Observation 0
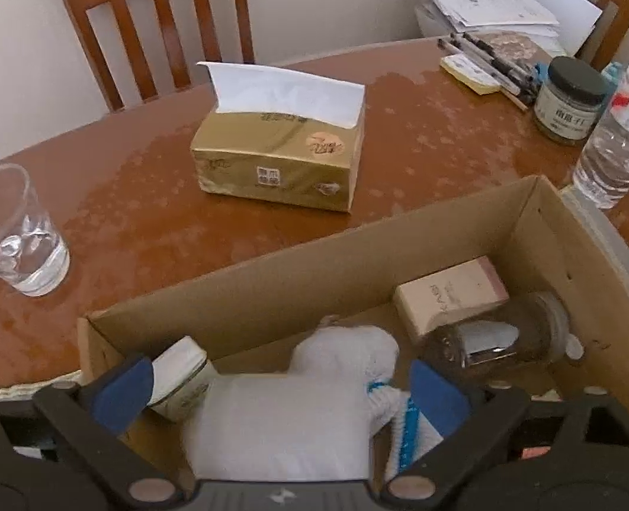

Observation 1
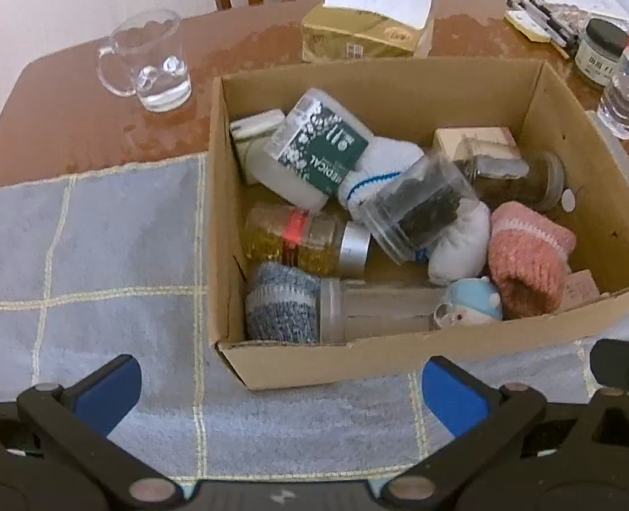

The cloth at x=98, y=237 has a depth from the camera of three hundred sixty-eight millimetres.
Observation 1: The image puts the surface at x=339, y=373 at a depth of two hundred seventy-one millimetres.
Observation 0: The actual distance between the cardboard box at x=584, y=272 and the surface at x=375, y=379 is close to one hundred forty-eight millimetres.
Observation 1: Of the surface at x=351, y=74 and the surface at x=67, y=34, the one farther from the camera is the surface at x=67, y=34.
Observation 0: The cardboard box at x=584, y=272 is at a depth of two hundred forty-one millimetres.
